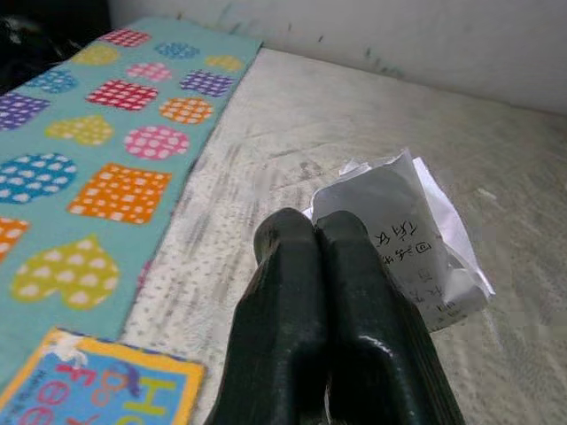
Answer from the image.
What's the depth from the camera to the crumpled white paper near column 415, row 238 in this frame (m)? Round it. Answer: around 0.11 m
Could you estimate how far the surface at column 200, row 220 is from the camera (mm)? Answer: around 593 mm
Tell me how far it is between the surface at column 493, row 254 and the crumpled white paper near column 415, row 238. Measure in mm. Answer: around 660 mm
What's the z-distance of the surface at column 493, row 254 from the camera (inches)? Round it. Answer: around 26 in
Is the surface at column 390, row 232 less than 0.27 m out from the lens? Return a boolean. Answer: true
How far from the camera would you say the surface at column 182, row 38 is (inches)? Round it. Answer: around 45 in
